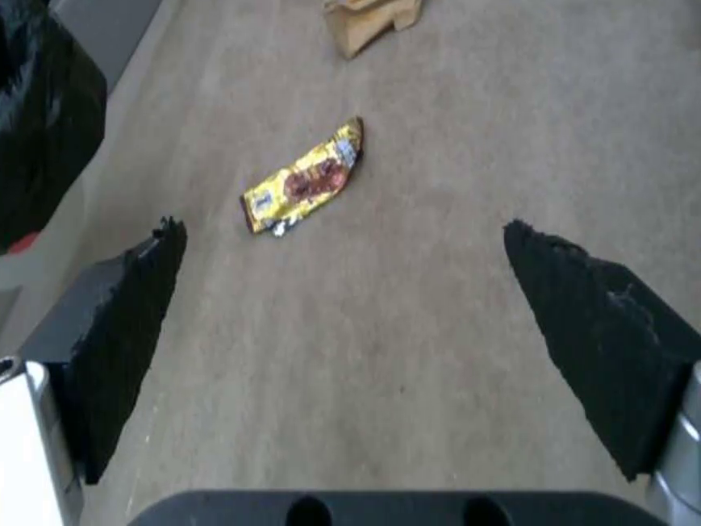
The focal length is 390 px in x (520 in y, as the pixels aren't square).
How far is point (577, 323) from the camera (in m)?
0.091
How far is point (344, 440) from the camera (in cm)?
41.5
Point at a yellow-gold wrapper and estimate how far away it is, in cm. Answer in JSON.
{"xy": [302, 178], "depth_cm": 58.3}
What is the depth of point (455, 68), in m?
0.572
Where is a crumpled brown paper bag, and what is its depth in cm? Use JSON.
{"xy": [382, 2], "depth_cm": 65.0}
